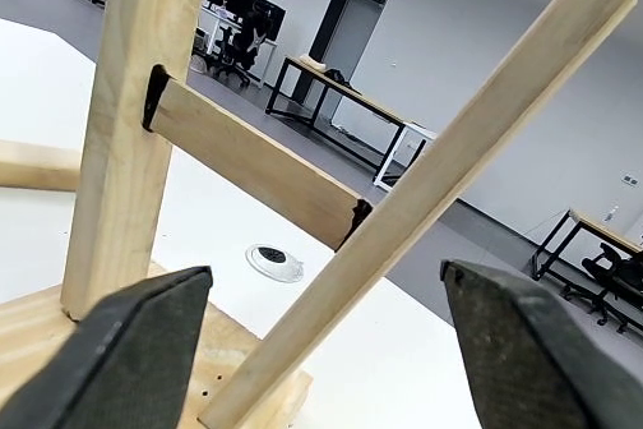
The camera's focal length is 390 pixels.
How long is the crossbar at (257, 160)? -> 3.9in
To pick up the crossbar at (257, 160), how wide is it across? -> 1.0in
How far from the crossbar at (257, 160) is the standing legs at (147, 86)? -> 2.3in
